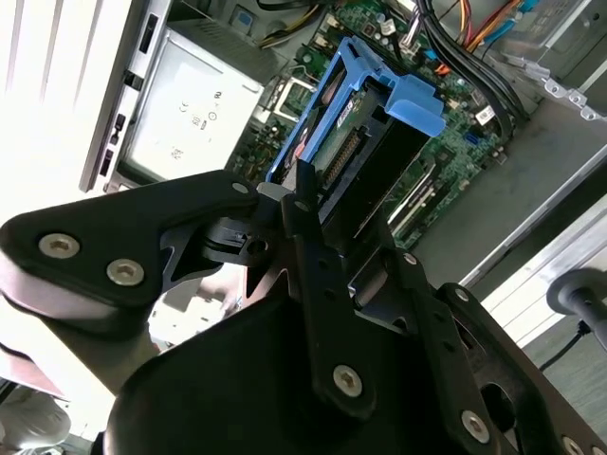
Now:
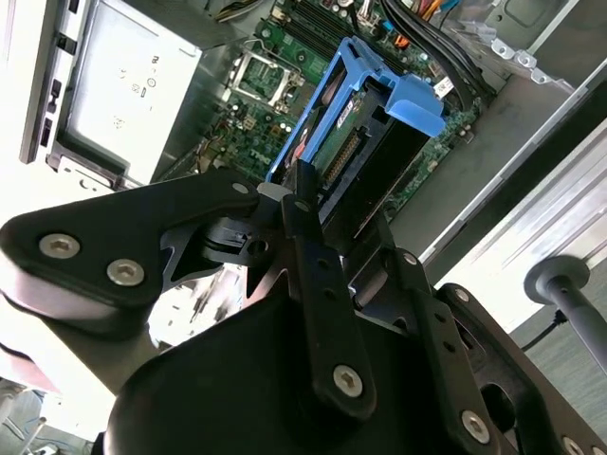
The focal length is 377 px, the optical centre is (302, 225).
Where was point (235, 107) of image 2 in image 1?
[274, 129]
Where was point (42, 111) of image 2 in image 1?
[104, 143]
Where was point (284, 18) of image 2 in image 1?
[326, 45]
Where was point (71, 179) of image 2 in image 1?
hidden
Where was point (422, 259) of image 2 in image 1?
[466, 281]
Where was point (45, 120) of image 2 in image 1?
[107, 152]
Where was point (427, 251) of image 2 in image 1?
[471, 274]
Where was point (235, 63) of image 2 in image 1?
[279, 89]
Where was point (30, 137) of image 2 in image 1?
[92, 168]
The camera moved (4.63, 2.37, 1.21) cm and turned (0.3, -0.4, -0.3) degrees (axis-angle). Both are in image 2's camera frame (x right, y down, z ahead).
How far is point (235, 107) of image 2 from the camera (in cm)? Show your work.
Match in image 1: (274, 129)
Lens distortion: small
With the camera's turn undone = (274, 129) rotated by (-0.3, 0.4, 0.3) degrees = (277, 131)
Disparity in x = 277 - 235 = 42 px
Pixels from centre = 277 - 302 = -25 px
Depth = (focal length · move right - pixels from centre · move ahead) / disparity = (377 · 4.63 - (-25) · 1.21) / 42 = (1745.51 - (-30.25)) / 42 = 1775.76 / 42 = 42.3 cm
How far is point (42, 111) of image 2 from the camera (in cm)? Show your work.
Match in image 1: (104, 143)
Lens distortion: small
With the camera's turn undone = (104, 143) rotated by (-0.3, 0.4, 0.3) degrees = (108, 144)
Disparity in x = 108 - 42 = 66 px
Pixels from centre = 108 - 302 = -194 px
Depth = (focal length · move right - pixels from centre · move ahead) / disparity = (377 · 4.63 - (-194) · 1.21) / 66 = (1745.51 - (-234.74)) / 66 = 1980.25 / 66 = 30.0 cm
